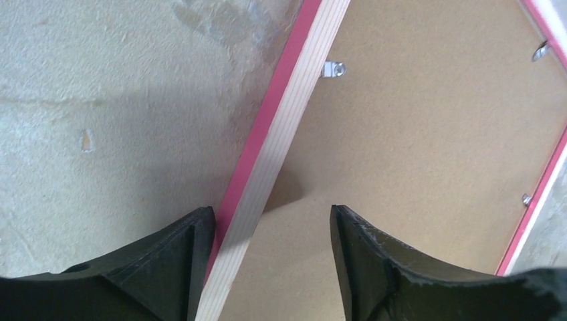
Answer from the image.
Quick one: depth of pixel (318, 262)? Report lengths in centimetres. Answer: Approx. 19.4 centimetres
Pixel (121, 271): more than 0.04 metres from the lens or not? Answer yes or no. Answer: Yes
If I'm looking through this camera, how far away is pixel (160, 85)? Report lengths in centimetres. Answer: Approx. 12.5 centimetres
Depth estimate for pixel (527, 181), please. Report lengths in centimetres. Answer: Approx. 30.7 centimetres
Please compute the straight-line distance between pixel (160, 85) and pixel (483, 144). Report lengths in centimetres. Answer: Approx. 25.3 centimetres
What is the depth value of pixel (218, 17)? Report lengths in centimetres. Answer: Approx. 12.8 centimetres
